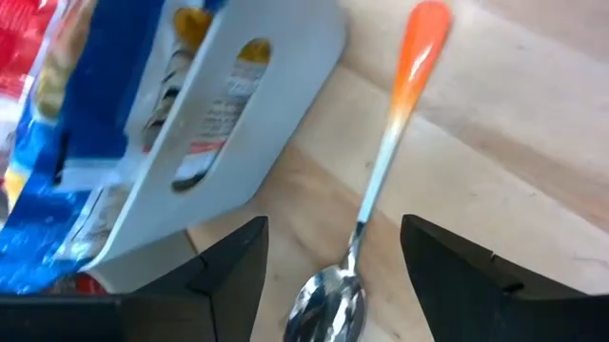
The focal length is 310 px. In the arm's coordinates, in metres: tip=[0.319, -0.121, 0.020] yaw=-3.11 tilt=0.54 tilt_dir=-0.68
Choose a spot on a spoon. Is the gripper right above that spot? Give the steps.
Spoon: at (326, 318)
Spot straight below the gripper: (361, 215)
Offset right in the image ≈ -0.012 m
Offset up in the image ≈ -0.045 m
Image right, in the arm's axes = (cos(yaw), sin(yaw)) = (cos(-3.11), sin(-3.11)) = (-1.000, -0.032)
Image up, in the arm's axes = (-sin(yaw), cos(yaw)) = (0.032, -1.000)
Move = offset right × image right + offset up × image up = -0.012 × (-1.000, -0.032) + (-0.045) × (0.032, -1.000) = (0.011, 0.045) m
Goal = tip + move = (0.319, -0.121) + (0.011, 0.045) = (0.330, -0.076) m
Length of the move = √(0.011² + 0.045²) = 0.046 m
Lined up (within 0.02 m)? 0.046 ≥ 0.02, so no
